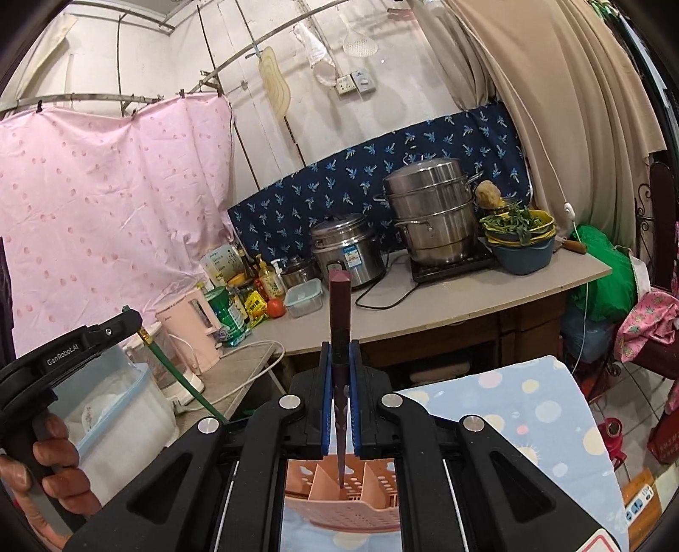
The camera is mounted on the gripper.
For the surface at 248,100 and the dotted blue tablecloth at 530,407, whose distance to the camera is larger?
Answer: surface at 248,100
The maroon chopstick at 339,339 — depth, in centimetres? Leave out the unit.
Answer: 9.9
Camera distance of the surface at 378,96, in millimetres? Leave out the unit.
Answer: 1001
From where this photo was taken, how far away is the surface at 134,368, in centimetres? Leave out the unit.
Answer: 48.4
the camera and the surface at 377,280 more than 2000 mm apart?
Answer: No.
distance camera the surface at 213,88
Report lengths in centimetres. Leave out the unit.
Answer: 100.0
